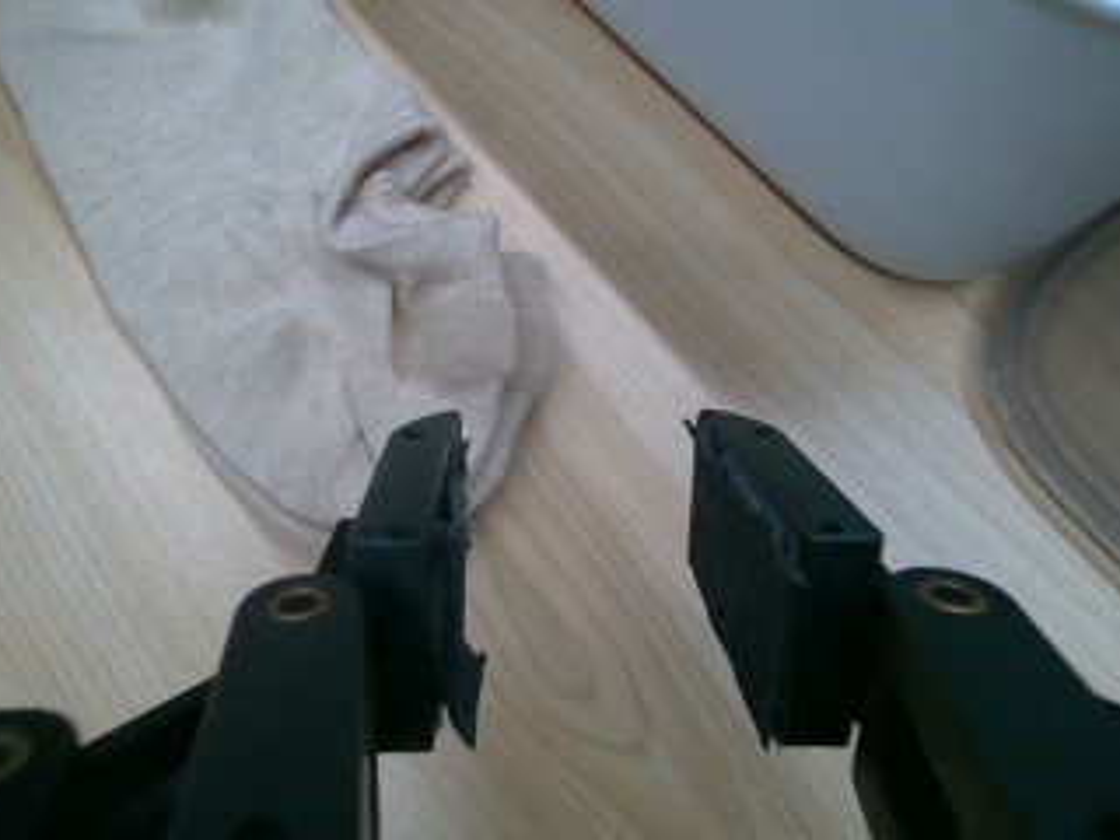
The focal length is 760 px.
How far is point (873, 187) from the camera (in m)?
0.15
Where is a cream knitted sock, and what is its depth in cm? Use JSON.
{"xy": [330, 309], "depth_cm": 17.2}
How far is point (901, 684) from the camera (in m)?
0.06
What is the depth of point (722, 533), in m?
0.09
